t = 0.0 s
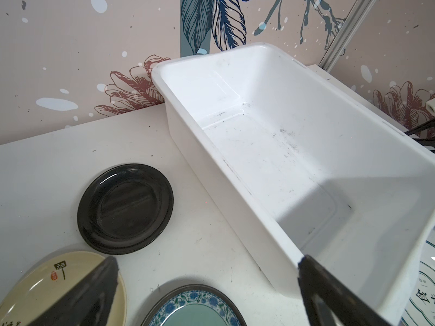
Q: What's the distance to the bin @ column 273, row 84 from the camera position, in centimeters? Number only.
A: 45.9
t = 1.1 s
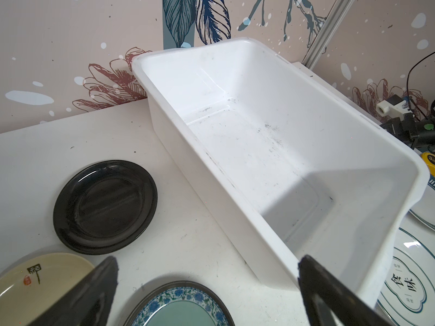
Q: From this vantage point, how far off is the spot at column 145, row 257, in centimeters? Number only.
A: 27.5
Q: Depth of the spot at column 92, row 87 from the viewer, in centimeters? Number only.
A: 38.2
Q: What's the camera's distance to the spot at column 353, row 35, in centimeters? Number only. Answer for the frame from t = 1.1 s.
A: 67.0
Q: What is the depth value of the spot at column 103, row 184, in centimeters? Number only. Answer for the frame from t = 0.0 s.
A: 31.1
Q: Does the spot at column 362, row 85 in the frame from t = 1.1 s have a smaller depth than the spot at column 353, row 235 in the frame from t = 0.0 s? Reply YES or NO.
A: NO.
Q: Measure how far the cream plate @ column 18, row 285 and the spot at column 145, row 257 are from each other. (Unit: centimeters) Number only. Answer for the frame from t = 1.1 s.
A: 15.2
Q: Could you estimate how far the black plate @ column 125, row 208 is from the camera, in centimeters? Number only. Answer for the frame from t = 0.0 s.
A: 31.0
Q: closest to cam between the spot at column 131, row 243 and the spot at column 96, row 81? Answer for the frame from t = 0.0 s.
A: spot at column 131, row 243
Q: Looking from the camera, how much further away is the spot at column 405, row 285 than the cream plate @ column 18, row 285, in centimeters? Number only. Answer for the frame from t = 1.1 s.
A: 12.6
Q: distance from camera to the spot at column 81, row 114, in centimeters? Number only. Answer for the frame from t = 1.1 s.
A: 39.1
